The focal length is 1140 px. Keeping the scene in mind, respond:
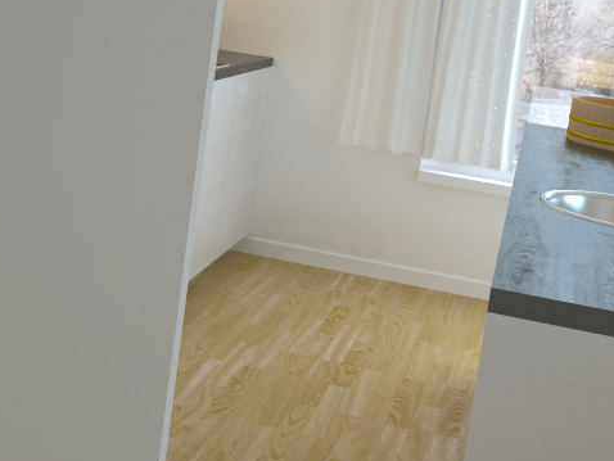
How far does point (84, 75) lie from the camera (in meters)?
0.94

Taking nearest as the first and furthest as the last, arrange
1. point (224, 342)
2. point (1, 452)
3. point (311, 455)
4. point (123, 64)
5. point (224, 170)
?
1. point (123, 64)
2. point (1, 452)
3. point (311, 455)
4. point (224, 342)
5. point (224, 170)

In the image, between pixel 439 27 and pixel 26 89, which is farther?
pixel 439 27

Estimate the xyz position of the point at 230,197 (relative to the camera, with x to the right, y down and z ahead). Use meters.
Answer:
(-0.34, -0.15, 5.00)

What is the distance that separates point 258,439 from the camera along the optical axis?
3478 millimetres

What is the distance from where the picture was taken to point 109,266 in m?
0.97

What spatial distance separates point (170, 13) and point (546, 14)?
443 centimetres

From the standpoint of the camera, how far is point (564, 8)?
5.08 meters

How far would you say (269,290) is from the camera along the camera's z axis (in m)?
4.96

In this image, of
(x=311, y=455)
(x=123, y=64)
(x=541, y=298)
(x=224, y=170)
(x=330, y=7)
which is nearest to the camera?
(x=123, y=64)

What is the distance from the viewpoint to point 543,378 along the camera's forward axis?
1828 mm

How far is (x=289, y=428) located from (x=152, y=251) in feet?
8.86

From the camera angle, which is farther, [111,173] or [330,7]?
[330,7]

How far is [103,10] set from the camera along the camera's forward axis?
93 centimetres

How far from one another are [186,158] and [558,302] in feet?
3.30

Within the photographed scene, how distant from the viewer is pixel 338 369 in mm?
4158

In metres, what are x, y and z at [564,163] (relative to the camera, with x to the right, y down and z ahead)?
(0.73, -0.19, 3.23)

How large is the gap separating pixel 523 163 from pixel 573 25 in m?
2.18

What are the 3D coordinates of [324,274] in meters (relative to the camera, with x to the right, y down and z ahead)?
(0.08, 0.20, 5.35)

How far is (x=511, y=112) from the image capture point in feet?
16.7

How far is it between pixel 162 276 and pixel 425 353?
3572 mm

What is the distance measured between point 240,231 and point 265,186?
27 cm
